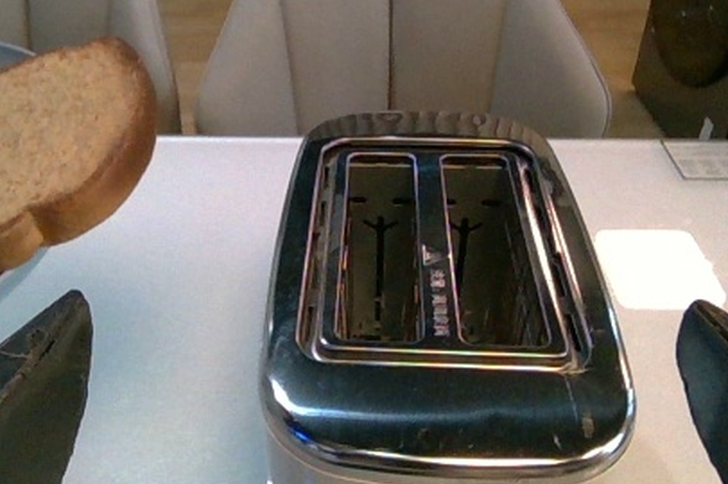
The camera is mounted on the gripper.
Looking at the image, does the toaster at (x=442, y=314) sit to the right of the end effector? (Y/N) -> Y.
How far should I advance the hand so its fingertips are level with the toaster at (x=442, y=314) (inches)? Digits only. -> 6.1
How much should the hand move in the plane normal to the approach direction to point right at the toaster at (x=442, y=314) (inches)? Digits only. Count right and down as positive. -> 1.6, 5.5
